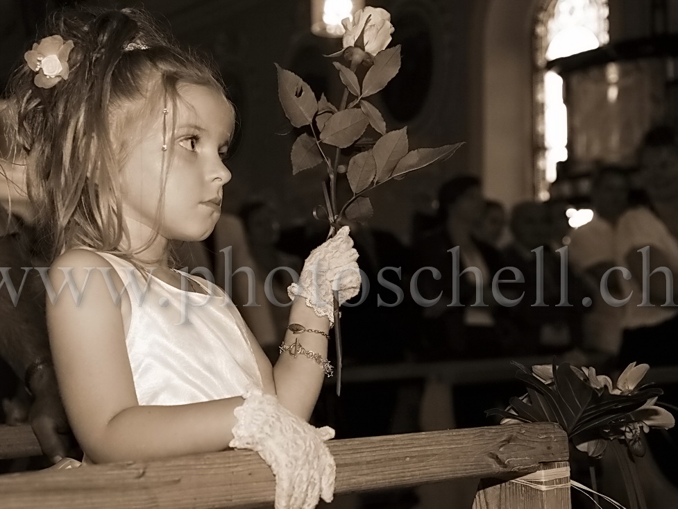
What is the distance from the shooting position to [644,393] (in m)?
1.25

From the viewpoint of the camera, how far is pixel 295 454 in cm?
84

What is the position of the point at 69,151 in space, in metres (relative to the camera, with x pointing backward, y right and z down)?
(-1.22, -0.42, -0.16)

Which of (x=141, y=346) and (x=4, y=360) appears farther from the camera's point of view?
(x=4, y=360)

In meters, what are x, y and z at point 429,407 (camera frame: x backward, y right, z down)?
(-4.01, 0.46, 0.77)

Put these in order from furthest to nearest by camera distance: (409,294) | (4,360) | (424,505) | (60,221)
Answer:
(409,294) → (424,505) → (4,360) → (60,221)

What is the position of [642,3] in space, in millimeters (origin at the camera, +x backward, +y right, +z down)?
(-4224, 1610, -1328)

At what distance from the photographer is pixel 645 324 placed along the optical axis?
3.83 metres

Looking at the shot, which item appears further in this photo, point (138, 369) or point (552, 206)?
point (552, 206)

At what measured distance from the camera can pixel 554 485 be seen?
3.72ft

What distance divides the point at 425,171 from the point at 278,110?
3.33ft

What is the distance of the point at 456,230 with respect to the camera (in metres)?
4.40

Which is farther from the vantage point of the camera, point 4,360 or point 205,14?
point 205,14

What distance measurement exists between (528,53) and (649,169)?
1007mm

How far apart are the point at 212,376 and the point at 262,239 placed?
2753 mm

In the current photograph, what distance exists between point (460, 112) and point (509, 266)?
3.09 ft

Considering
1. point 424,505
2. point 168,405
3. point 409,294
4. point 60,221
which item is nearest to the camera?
point 168,405

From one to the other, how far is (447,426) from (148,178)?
9.82ft

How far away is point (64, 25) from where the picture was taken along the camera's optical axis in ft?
4.35

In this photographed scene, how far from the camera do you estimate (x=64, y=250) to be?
123cm

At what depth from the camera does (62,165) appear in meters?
1.23

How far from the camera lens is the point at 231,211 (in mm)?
3830

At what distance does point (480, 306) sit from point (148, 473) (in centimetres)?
374
